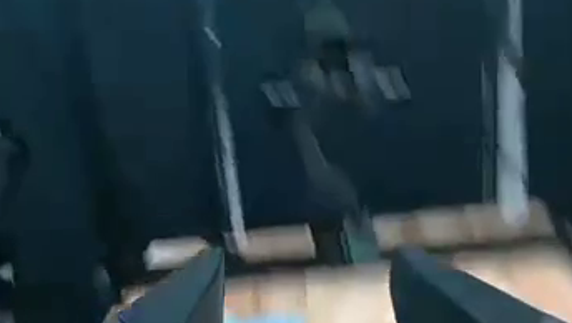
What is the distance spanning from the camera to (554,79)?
1.305 meters

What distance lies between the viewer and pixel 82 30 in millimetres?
1328

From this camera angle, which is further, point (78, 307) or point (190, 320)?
point (78, 307)

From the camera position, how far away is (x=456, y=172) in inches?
54.65

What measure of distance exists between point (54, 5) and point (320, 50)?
895mm

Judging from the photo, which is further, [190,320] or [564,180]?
[564,180]

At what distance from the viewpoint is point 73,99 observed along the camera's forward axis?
1369 mm

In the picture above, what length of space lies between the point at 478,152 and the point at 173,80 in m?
0.785

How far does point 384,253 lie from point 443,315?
86.7 cm

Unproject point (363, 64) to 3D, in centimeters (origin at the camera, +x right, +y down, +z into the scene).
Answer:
(9.4, -12.0, 67.5)

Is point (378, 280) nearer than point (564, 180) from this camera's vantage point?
Yes

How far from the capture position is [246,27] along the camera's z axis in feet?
4.324

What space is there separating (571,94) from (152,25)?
1.019 meters

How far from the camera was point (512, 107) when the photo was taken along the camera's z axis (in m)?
1.329

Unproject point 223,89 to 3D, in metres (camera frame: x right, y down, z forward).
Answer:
(-0.160, -0.182, 1.362)

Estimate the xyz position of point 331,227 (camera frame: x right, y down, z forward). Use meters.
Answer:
(0.073, 0.107, 0.883)

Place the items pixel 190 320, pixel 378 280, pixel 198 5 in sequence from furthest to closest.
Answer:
pixel 198 5
pixel 378 280
pixel 190 320

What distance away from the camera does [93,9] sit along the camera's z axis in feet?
4.317

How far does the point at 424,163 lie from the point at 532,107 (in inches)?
11.15

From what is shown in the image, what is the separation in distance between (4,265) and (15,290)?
5.6cm

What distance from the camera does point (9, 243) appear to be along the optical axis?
0.967 metres

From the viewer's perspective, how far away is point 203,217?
1.461m

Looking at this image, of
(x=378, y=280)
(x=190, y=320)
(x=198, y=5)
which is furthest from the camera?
(x=198, y=5)
